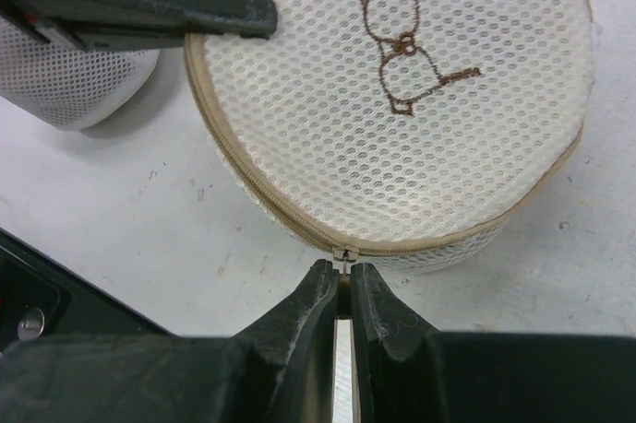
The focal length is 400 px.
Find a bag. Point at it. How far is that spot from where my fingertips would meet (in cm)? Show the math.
Where the fingertips would meet: pixel (343, 269), depth ≈ 14.9 cm
Bag: pixel (393, 117), depth ≈ 16.1 cm
Ahead = object depth - fingertip depth = 16.1 - 14.9 = 1.2 cm
Right of the fingertips ≈ 2.0 cm
Down from the fingertips ≈ -6.0 cm
Total distance = sqrt(ahead^2 + right^2 + down^2) = sqrt(1.2^2 + 2.0^2 + (-6.0)^2) = 6.4 cm
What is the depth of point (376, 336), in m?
0.08
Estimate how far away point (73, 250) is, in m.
0.37
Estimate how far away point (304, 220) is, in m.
0.15
